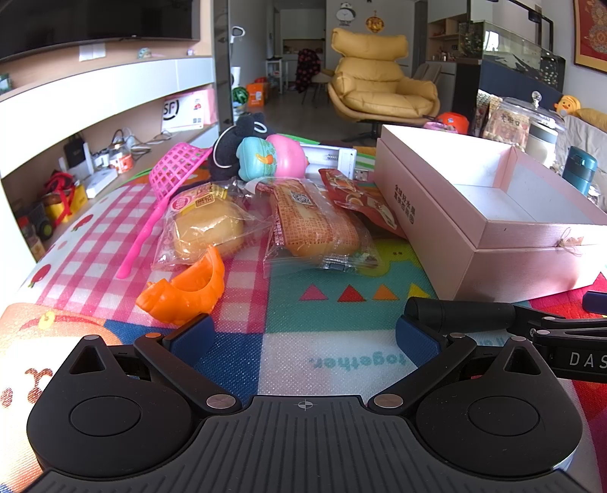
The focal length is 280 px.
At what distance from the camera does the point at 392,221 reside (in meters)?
0.223

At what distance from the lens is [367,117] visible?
5.159 feet

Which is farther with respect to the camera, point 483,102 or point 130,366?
point 483,102

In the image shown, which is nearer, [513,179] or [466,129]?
[513,179]

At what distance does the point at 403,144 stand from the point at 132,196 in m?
0.280

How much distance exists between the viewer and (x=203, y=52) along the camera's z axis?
4.972ft

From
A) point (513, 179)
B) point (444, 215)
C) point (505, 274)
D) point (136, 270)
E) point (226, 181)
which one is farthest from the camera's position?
point (513, 179)

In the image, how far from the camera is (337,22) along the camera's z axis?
13.050 ft

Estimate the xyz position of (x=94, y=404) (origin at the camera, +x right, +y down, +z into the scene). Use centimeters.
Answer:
(-5.1, 3.8, 4.7)

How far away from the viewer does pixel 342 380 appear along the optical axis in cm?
12.8

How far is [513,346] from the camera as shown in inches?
2.84

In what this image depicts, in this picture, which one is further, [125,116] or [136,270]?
[125,116]

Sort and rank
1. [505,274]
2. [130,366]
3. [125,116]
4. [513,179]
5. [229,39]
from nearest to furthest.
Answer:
1. [130,366]
2. [505,274]
3. [513,179]
4. [125,116]
5. [229,39]

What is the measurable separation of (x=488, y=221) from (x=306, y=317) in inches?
4.49

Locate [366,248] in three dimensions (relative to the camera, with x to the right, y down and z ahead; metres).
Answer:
(0.041, -0.001, 0.186)

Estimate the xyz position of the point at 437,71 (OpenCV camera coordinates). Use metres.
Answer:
(1.827, -2.464, 3.043)

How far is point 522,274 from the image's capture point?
138 millimetres

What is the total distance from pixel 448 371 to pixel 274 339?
9.8 cm

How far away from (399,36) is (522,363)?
2554mm

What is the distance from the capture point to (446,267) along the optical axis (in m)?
0.162

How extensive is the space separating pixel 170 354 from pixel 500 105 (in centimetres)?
89.2

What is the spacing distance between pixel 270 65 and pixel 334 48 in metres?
3.279

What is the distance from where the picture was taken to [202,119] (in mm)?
1637
